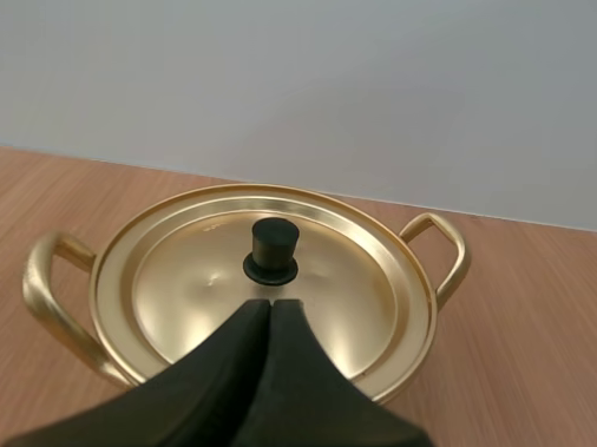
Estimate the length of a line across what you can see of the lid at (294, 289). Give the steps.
Physical span ≈ 16.7 cm
Edges: (93, 275), (434, 300)
Apparent span = √((434 − 93)² + (300 − 275)²) = 342 px
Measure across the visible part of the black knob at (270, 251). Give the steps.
Physical span ≈ 3.2 cm
Edges: (269, 285), (273, 217)
Apparent span = √((273 − 269)² + (285 − 217)²) = 68 px
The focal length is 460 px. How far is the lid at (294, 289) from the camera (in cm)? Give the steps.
Depth = focal length × physical span / apparent span = 460 × 16.7 / 342 = 22.5 cm
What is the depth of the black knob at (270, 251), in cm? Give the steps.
Depth = focal length × physical span / apparent span = 460 × 3.2 / 68 = 21.6 cm
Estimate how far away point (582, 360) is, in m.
0.32
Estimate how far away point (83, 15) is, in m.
0.36
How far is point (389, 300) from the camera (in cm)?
24.3
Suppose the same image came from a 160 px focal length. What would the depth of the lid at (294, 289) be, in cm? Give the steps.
Depth = focal length × physical span / apparent span = 160 × 16.7 / 342 = 7.8 cm
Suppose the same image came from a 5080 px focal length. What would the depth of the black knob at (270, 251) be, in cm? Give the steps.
Depth = focal length × physical span / apparent span = 5080 × 3.2 / 68 = 239.1 cm
